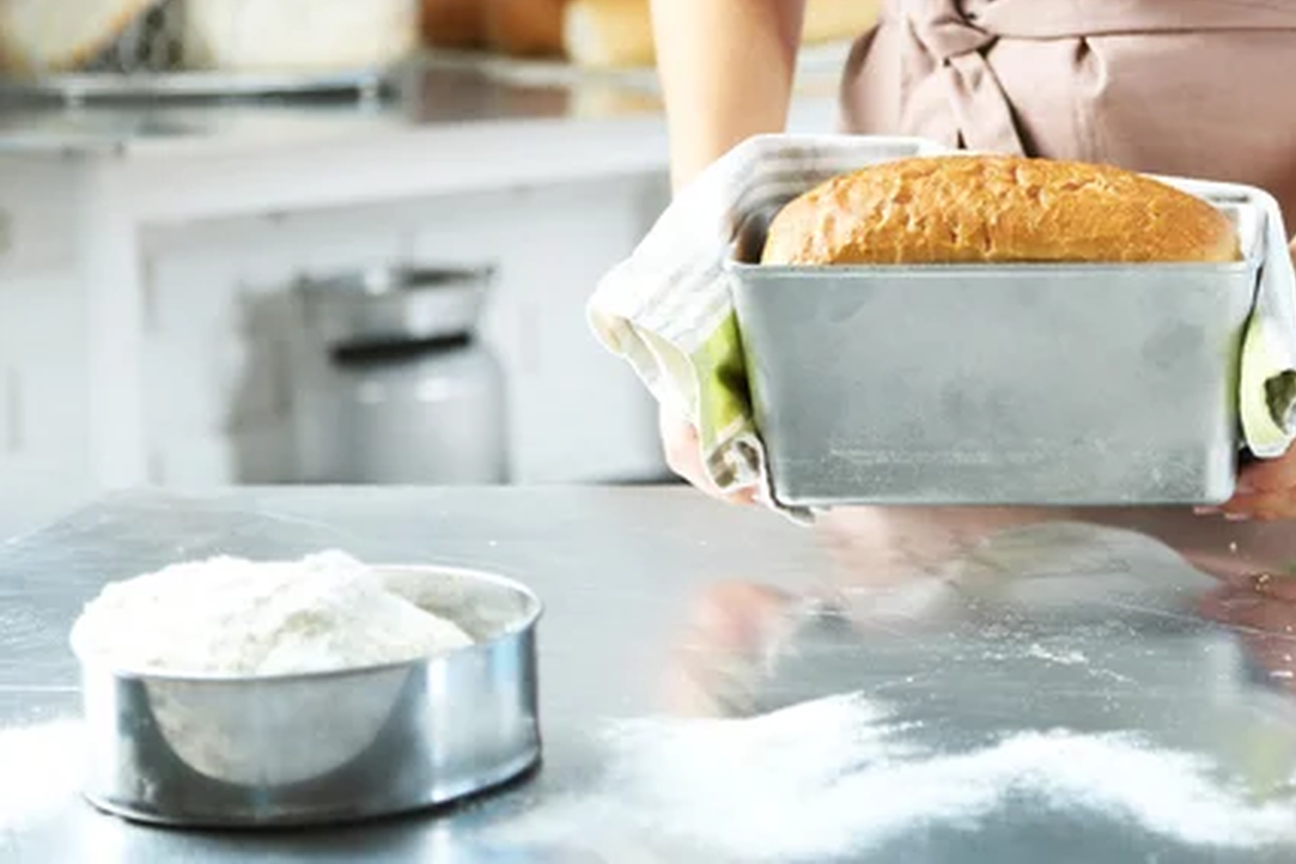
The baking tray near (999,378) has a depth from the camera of 168 cm.
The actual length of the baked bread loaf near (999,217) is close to 19 cm.
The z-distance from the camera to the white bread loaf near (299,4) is 361 cm.
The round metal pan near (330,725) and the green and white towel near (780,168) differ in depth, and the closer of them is the round metal pan.
